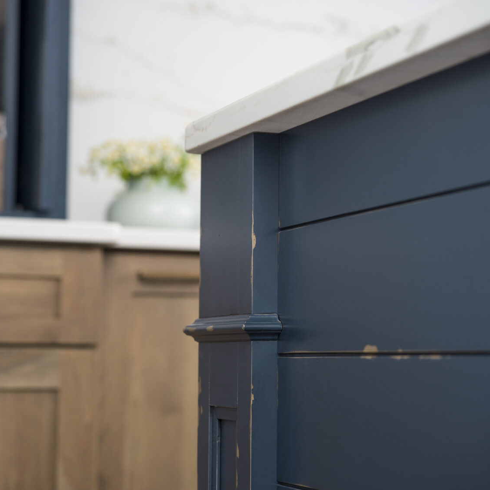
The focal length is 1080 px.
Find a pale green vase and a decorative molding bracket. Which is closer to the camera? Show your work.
Pale green vase: at (154, 206), depth ≈ 240.2 cm
Decorative molding bracket: at (236, 328), depth ≈ 106.8 cm
Comparison: 106.8 < 240.2
Closer to the camera: decorative molding bracket
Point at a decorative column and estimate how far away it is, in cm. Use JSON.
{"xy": [237, 317], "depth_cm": 108.7}
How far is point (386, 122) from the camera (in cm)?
95.2
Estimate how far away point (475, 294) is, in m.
0.854
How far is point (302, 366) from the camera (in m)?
1.038
